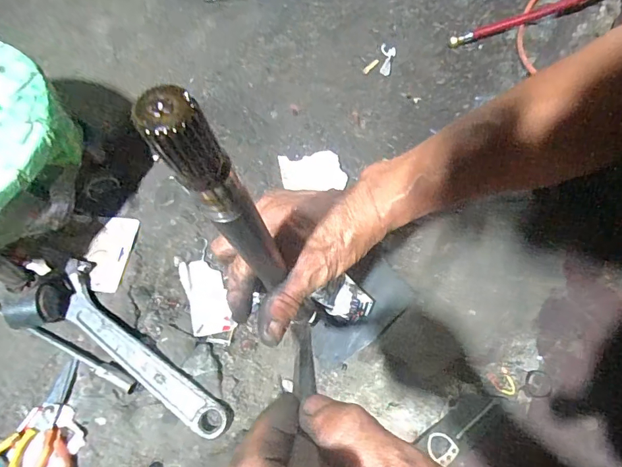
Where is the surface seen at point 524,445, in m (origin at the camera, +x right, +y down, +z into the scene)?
(0.223, 0.221, 0.411)

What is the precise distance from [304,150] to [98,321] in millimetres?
369

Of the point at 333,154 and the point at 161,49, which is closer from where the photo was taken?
the point at 333,154

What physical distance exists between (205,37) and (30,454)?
2.158 feet

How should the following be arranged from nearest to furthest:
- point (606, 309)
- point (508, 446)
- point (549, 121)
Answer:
1. point (549, 121)
2. point (508, 446)
3. point (606, 309)

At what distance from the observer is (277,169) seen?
0.670 m

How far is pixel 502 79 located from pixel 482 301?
1.301 ft

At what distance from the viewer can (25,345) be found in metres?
0.586

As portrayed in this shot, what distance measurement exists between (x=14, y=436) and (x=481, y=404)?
52.6cm

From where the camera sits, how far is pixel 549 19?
690 mm

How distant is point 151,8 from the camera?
0.817 metres

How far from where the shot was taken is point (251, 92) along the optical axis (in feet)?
2.346

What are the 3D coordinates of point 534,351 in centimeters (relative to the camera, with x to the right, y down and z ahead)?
(25.3, 13.4, 44.8)

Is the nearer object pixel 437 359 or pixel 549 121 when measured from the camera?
pixel 549 121

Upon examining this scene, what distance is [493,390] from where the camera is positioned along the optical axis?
0.437 m

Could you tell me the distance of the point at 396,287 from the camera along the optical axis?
0.531 m

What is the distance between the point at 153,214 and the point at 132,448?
11.87 inches

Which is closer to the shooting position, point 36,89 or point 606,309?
point 606,309

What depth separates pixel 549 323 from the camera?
456 millimetres

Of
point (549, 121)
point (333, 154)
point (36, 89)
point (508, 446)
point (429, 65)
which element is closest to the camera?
point (549, 121)

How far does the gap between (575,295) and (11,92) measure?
2.239ft

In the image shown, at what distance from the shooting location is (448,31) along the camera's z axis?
0.743 meters

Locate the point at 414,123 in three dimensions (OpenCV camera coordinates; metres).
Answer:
(0.167, -0.174, 0.663)
